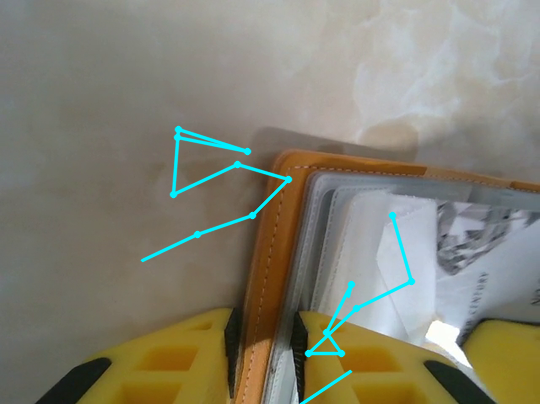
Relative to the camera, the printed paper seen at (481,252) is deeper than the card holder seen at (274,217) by 42 millimetres.
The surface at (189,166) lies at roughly 75 millimetres from the camera.
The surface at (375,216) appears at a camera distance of 93 millimetres.
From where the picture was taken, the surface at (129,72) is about 64 millimetres away.
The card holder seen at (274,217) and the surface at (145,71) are 43 millimetres apart.
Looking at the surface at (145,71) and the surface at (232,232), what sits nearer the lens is the surface at (145,71).
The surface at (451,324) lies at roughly 134 millimetres from the camera.
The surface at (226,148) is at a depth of 78 millimetres.
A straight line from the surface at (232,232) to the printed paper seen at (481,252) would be 98 millimetres long.
